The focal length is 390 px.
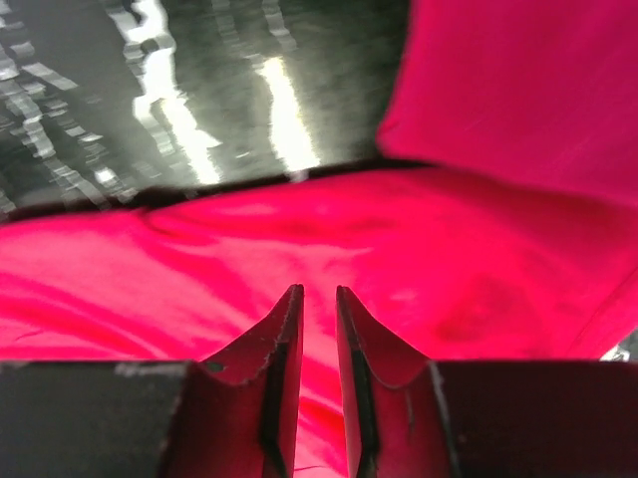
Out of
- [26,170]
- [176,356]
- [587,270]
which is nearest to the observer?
[587,270]

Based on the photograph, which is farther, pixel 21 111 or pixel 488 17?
pixel 21 111

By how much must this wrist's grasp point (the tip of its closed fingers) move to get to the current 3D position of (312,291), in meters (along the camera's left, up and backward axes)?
(0.003, -0.004, -0.040)

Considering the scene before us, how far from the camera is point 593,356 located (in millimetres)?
150

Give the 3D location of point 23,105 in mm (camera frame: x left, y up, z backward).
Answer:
(129, 60, -166)

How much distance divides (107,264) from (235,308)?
75 mm

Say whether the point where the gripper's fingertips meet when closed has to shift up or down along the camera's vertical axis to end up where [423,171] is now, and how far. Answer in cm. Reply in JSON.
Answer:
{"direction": "up", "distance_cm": 4.5}

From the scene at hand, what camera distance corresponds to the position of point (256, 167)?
158mm

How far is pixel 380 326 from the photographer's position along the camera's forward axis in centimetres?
10.3

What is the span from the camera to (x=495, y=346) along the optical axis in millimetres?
170

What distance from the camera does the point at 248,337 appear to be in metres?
0.095

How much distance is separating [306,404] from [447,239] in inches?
6.09

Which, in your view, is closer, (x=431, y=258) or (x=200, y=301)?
(x=431, y=258)

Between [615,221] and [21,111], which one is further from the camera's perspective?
[21,111]

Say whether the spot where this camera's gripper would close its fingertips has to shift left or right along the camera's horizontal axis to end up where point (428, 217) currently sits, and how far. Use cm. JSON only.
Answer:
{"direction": "right", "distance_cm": 4.1}

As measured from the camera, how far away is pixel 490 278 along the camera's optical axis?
0.153 metres

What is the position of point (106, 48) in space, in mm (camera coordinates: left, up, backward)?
(79, 71, -141)

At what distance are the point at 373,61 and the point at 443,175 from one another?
0.045m

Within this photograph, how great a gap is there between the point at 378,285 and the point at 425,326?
0.096 feet

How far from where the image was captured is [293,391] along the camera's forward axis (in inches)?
3.77

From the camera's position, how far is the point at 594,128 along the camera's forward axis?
11.1cm

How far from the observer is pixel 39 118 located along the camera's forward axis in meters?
0.169

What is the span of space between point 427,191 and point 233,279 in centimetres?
10.6

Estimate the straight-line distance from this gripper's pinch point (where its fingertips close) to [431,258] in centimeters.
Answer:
4.8

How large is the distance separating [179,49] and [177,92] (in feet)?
0.053

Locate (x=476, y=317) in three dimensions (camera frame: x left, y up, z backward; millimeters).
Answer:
(-65, -32, -166)

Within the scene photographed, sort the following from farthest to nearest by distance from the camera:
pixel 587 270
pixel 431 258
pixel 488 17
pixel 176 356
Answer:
pixel 176 356 → pixel 431 258 → pixel 587 270 → pixel 488 17
